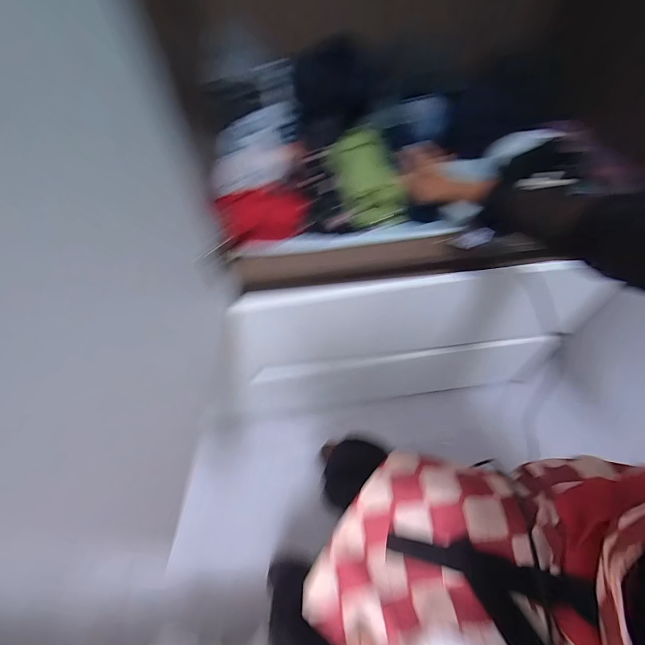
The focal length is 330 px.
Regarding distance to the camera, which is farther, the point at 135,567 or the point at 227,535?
the point at 227,535

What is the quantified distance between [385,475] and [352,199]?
17.15 inches

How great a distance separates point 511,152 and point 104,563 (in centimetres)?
117.7

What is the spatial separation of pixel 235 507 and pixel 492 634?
697mm

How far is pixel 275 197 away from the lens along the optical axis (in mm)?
584

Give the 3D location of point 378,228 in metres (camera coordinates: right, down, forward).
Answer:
(0.100, -0.168, 0.600)

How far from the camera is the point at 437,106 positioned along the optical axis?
705mm

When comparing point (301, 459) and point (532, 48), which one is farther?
point (301, 459)

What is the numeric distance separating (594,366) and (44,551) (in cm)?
124.1

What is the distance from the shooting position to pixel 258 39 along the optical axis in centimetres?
64.1

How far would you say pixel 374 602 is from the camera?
0.37 meters

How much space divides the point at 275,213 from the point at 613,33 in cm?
71.2

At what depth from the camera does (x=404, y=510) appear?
0.41 metres

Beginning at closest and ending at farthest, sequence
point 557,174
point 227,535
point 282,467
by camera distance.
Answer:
1. point 557,174
2. point 227,535
3. point 282,467

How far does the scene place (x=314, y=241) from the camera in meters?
0.58

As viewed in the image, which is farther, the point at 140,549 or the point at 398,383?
the point at 398,383

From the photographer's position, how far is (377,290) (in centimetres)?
59.8

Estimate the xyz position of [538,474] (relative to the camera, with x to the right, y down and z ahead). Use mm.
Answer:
(290, 203, 447)

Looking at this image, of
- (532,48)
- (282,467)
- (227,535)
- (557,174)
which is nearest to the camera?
(557,174)

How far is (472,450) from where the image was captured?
916 mm

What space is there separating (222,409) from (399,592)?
665 mm

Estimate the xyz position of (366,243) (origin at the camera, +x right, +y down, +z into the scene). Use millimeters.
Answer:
(76, -136, 577)

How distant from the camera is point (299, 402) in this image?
984 millimetres
